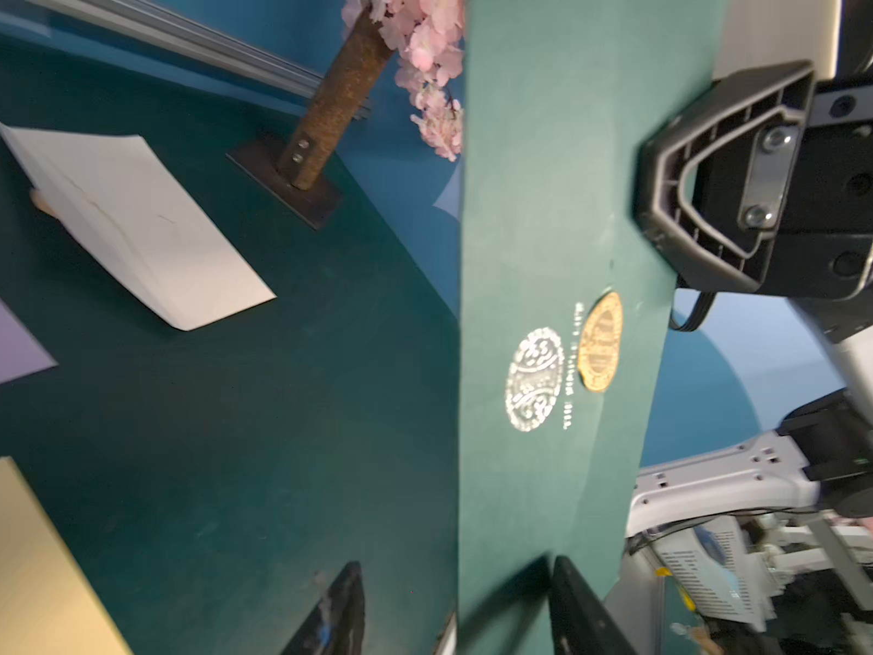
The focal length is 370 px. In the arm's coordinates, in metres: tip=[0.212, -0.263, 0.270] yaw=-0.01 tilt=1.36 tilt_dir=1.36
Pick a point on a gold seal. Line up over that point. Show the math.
Gold seal: at (602, 333)
Going straight down, the gripper lands: below the picture
Error right in the picture: about -0.001 m
Error up in the picture: about 0.038 m
Picture right, in the arm's axes = (cos(yaw), sin(yaw)) = (cos(-0.01), sin(-0.01)) = (1.000, -0.010)
Picture up, in the arm's axes = (-sin(yaw), cos(yaw)) = (0.010, 1.000)
Move = error right * picture right + error up * picture up = -0.001 * (1.000, -0.010) + 0.038 * (0.010, 1.000) = (-0.001, 0.038) m
Goal = tip + move = (0.212, -0.263) + (-0.001, 0.038) = (0.211, -0.225) m
Distance to move = sqrt((-0.001)^2 + 0.038^2) = 0.038 m
Lined up already (within 0.02 m)? 0.038 >= 0.02, so no
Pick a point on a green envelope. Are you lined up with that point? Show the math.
Green envelope: at (580, 73)
Going straight down, the gripper lands: below the picture
Error right in the picture: about -0.046 m
Error up in the picture: about 0.050 m
Picture right, in the arm's axes = (cos(yaw), sin(yaw)) = (cos(-0.01), sin(-0.01)) = (1.000, -0.010)
Picture up, in the arm's axes = (-sin(yaw), cos(yaw)) = (0.010, 1.000)
Move = error right * picture right + error up * picture up = -0.046 * (1.000, -0.010) + 0.050 * (0.010, 1.000) = (-0.045, 0.050) m
Goal = tip + move = (0.212, -0.263) + (-0.045, 0.050) = (0.167, -0.213) m
Distance to move = sqrt((-0.045)^2 + 0.050^2) = 0.067 m
Lined up (within 0.02 m)? 0.067 >= 0.02, so no
